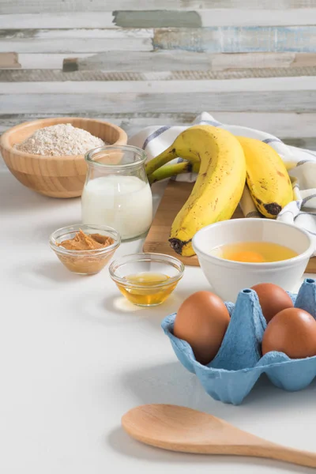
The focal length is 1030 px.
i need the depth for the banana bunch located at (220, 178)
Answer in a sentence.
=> From where the picture was taken, the banana bunch located at (220, 178) is about 104.2 centimetres away.
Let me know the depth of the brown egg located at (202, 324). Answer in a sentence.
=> The camera is separated from the brown egg located at (202, 324) by 79.1 centimetres.
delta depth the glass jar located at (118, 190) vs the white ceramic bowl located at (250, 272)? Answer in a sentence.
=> The glass jar located at (118, 190) is more remote from the camera than the white ceramic bowl located at (250, 272) by 17.2 centimetres.
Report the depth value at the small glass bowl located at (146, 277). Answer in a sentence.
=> The estimated depth of the small glass bowl located at (146, 277) from the camera is 94.6 centimetres.
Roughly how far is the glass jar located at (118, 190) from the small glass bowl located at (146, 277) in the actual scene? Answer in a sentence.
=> The actual distance between the glass jar located at (118, 190) and the small glass bowl located at (146, 277) is close to 13.6 centimetres.
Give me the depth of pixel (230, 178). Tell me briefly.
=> Pixel (230, 178) appears at a camera distance of 104.6 centimetres.
